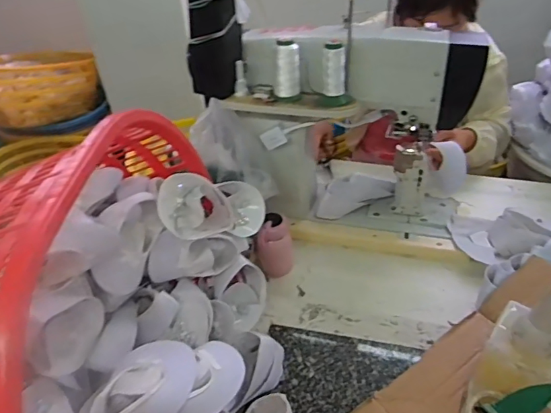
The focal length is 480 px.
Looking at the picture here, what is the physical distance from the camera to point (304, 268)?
3.721 feet

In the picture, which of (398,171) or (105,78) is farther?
(105,78)

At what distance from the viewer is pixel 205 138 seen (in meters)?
1.056

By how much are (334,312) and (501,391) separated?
0.359 metres

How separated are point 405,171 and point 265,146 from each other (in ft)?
1.132

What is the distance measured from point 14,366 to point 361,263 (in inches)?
33.43

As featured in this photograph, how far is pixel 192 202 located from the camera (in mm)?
803

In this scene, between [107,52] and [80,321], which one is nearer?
[80,321]

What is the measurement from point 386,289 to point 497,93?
2.550ft

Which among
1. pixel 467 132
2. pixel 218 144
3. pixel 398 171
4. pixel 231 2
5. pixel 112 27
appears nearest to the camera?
pixel 231 2

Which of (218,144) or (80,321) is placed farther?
(218,144)

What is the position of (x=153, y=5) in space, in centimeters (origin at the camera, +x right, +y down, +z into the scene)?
(-56.0, -92.3, 225.8)

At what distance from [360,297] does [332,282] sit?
0.266 ft

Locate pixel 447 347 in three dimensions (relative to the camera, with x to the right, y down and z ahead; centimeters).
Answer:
(31.8, 26.0, 87.4)

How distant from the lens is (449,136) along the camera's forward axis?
1.298 metres

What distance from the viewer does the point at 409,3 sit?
3.812 ft

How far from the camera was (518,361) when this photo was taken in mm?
717

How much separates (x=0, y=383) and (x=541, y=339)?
0.690 meters

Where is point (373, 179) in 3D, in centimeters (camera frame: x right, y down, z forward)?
(25.6, -7.1, 124.2)

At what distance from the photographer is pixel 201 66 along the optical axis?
103.8 centimetres

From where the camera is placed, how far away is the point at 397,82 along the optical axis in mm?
1014

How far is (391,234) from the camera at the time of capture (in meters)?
1.165

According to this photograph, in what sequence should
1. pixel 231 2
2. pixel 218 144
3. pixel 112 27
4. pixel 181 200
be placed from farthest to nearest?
1. pixel 112 27
2. pixel 218 144
3. pixel 231 2
4. pixel 181 200
